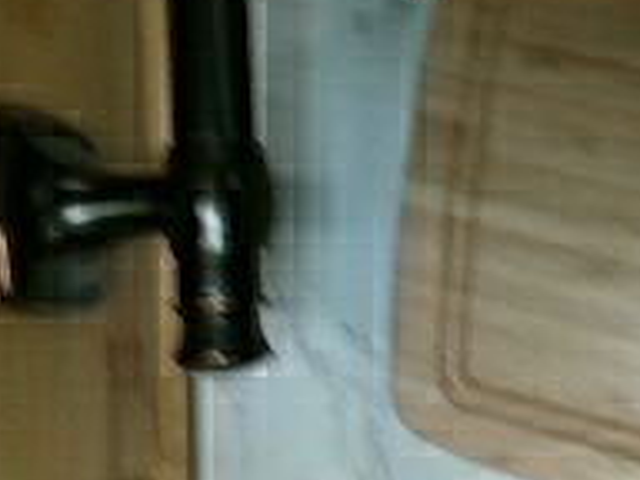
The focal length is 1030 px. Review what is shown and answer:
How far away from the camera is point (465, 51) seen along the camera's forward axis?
1.060 ft

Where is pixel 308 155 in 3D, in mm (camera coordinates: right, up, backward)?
(-4, 29, -355)

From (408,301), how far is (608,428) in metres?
0.07

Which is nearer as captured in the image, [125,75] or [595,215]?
[595,215]

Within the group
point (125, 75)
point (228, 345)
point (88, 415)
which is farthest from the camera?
point (125, 75)

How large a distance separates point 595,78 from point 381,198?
0.08 meters

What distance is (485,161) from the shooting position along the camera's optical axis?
0.32 m

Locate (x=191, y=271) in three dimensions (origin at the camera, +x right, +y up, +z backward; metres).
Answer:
(-0.032, -0.008, -0.266)

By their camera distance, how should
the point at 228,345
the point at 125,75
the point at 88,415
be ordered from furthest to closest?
the point at 125,75 → the point at 88,415 → the point at 228,345

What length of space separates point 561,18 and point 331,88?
84mm

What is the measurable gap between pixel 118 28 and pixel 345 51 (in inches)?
2.89

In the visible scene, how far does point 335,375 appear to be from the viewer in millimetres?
347

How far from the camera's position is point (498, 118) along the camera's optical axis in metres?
0.32

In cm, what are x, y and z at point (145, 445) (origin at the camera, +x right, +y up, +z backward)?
(-5.2, -6.2, -33.0)

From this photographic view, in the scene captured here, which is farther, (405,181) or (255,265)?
(405,181)

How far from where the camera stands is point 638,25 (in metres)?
0.31

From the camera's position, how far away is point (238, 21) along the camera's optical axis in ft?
0.90

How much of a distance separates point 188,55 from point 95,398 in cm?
10.1

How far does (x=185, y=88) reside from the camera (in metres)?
0.27

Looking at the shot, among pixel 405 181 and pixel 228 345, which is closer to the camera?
pixel 228 345

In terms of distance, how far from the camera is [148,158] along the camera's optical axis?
34.5 cm

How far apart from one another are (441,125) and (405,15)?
0.05 metres

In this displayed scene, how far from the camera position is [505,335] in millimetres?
312
